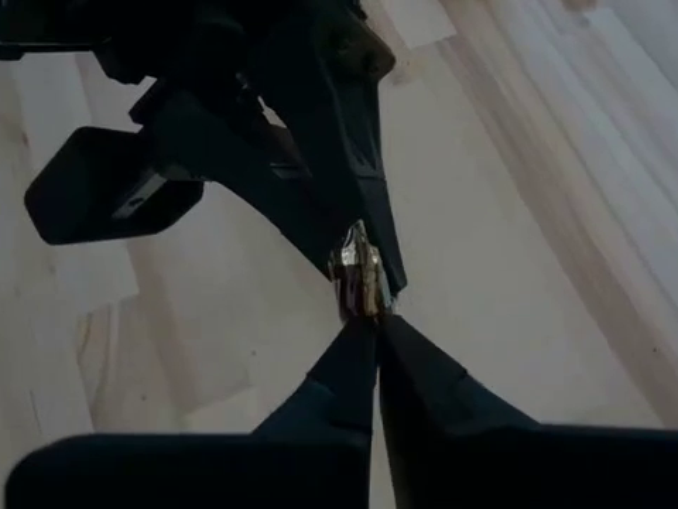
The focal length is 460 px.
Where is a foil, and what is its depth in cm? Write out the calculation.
Location: (356, 269)
Opposite edges: (331, 280), (383, 267)
Apparent size = √((383 - 331)² + (280 - 267)²) = 54 px
Real size ≈ 1.4 cm
Distance = focal length × real size / apparent size = 460 × 1.4 / 54 = 11.9 cm
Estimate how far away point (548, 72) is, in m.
0.33
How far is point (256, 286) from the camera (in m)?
0.28
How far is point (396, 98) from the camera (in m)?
0.32
